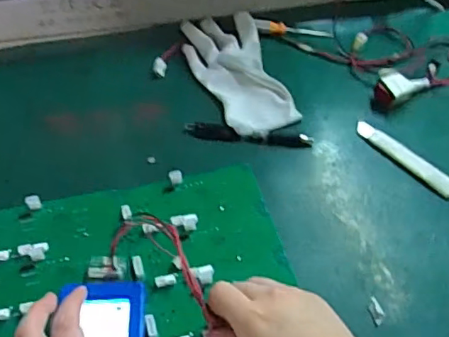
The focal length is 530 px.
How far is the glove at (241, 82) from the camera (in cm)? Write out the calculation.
Opposite edges: (206, 18), (265, 136)
True size ≈ 16.8 cm
Size in the image = √((265 − 206)² + (136 − 18)²) = 132 px
Distance from the camera = focal length × true size / size in the image = 530 × 16.8 / 132 = 67.5 cm
